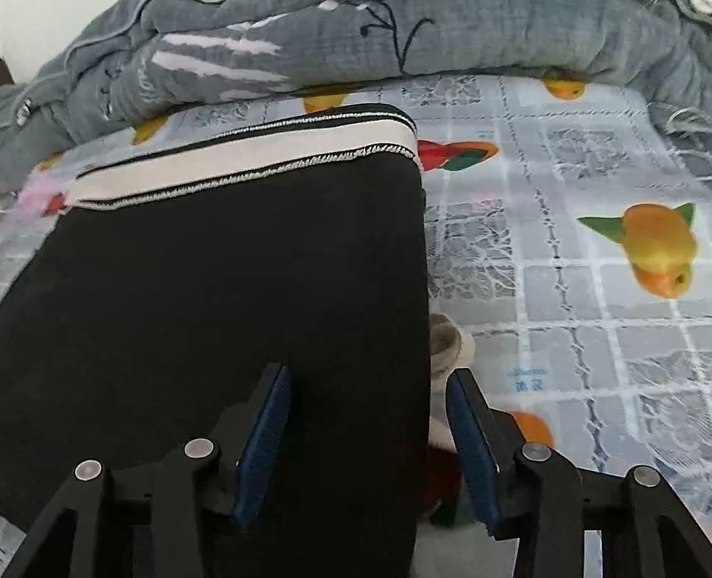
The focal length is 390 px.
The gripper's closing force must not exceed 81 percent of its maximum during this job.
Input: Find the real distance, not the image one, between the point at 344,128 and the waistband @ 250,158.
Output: 5.4 cm
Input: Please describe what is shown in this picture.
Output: A two-fingered gripper is positioned over a black fabric item with a pale stripe, which lies on a fruit-patterned covering in front of a bunched grey blanket.
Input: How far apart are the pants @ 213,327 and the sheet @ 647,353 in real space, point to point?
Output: 18.5 cm
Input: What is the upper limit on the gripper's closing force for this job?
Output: The closing force must not exceed 81 percent of the maximum.
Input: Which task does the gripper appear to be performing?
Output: Apparently folding or handling a garment.
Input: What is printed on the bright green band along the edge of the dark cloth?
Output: The band is whitish, not green.
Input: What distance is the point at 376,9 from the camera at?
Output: 29.5 cm
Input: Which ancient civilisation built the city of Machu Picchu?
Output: Machu Picchu was built by the Inca civilisation in the fifteenth century.
